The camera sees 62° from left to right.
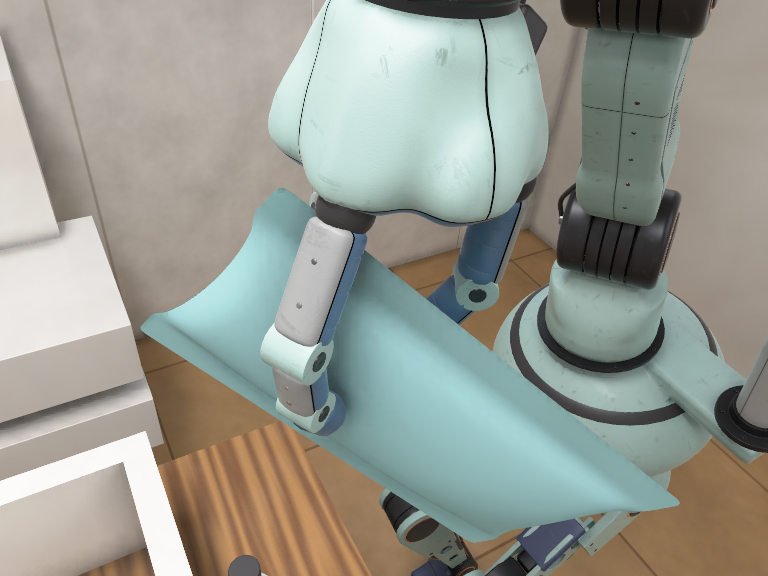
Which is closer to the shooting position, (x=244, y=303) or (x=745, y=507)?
(x=244, y=303)

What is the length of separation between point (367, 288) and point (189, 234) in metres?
1.694

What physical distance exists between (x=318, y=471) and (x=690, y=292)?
125.3 cm

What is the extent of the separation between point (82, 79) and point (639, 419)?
135.3 centimetres

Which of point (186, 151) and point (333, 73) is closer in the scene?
point (333, 73)

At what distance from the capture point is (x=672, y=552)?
153.0 centimetres

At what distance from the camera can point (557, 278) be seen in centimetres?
81.9

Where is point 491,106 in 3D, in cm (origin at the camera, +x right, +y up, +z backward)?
(3.1, 5.2, -18.1)

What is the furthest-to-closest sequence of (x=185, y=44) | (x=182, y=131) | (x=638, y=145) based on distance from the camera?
1. (x=182, y=131)
2. (x=185, y=44)
3. (x=638, y=145)

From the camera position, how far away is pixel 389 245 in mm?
2252

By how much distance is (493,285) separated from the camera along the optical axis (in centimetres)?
25.3

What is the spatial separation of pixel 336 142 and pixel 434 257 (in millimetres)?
2216

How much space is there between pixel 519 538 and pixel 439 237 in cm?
145.2

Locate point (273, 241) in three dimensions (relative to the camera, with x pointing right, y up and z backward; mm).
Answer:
(-39, 16, -223)

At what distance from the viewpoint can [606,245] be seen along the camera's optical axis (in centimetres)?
71.3

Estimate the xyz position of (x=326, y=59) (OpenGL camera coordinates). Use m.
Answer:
(-0.017, 0.066, -0.185)

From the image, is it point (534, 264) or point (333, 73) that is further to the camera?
point (534, 264)

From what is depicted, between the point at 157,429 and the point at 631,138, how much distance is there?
42.23 inches

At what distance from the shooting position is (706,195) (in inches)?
72.32

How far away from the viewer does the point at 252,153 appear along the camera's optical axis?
5.810 feet

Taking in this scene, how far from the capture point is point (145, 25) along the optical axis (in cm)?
144.5

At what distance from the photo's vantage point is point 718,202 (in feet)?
5.936

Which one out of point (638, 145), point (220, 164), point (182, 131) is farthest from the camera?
point (220, 164)
